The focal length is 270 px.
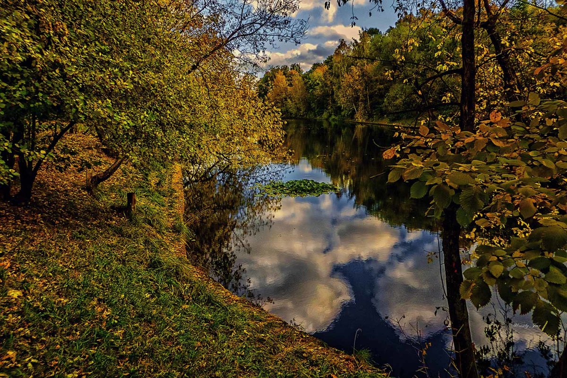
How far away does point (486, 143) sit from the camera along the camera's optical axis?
8.83 ft

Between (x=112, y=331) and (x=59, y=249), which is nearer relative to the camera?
(x=112, y=331)

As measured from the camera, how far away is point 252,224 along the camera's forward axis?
15086 millimetres

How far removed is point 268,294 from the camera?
30.6ft

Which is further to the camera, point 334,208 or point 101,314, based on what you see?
point 334,208

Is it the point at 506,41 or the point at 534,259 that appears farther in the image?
the point at 506,41

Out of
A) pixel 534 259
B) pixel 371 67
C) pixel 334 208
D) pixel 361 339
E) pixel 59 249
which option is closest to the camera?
pixel 534 259

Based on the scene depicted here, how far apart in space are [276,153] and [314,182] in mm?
4705

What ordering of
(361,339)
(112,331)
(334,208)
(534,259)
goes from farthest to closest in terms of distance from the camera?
(334,208), (361,339), (112,331), (534,259)

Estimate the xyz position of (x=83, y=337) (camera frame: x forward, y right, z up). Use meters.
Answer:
(4.47, -3.28, -2.43)

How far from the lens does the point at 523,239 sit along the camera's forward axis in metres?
2.08

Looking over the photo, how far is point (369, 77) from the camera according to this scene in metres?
61.6

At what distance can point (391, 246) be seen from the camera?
1288cm

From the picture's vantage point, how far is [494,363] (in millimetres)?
6832

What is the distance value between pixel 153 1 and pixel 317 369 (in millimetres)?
9969

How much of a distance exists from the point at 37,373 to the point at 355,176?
2366 centimetres

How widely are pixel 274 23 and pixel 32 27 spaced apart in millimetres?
9855

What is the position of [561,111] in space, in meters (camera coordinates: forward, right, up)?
(2.18, 2.21, 0.62)

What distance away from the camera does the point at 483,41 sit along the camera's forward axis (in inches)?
309

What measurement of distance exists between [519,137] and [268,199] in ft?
53.8

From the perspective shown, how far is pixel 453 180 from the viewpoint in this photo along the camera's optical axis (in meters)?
1.96

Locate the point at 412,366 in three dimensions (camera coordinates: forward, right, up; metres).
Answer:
(6.92, 3.28, -4.51)

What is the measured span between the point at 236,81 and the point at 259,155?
4.70 metres
